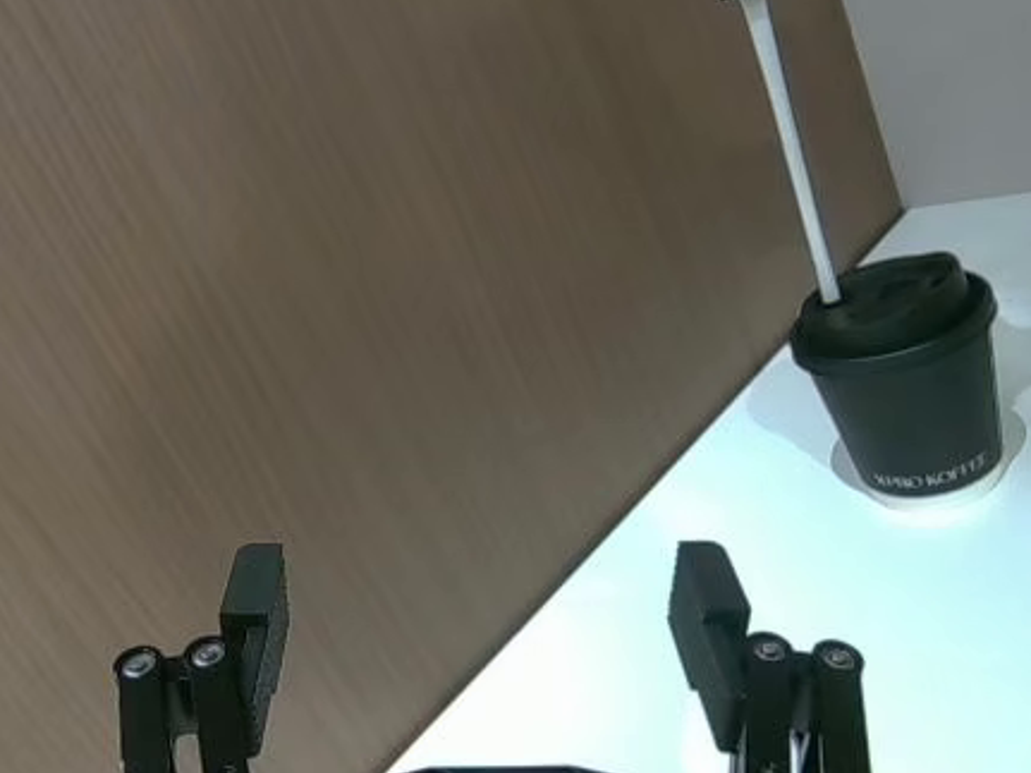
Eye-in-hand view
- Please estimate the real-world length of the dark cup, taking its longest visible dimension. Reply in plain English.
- The longest visible dimension of the dark cup is 4.4 inches.
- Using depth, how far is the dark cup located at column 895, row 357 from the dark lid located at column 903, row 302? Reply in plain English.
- The straight-line distance between the dark cup located at column 895, row 357 and the dark lid located at column 903, row 302 is 1.0 inches.
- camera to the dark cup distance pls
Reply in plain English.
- The depth of the dark cup is 15.9 inches.
